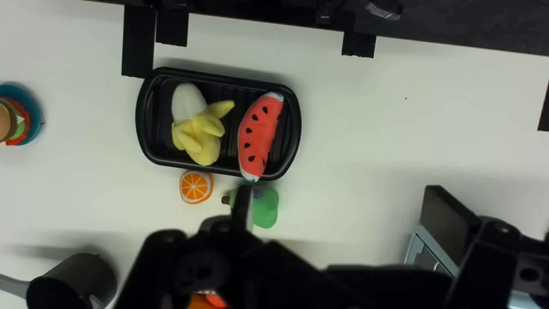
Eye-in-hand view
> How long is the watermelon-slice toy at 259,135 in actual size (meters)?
0.129
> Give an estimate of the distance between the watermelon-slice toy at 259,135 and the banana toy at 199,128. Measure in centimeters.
8.9
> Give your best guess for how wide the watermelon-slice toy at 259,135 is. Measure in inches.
2.1
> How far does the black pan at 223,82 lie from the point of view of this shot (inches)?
18.7
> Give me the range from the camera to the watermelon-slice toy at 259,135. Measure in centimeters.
46.6
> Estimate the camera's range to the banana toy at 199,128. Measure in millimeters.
466
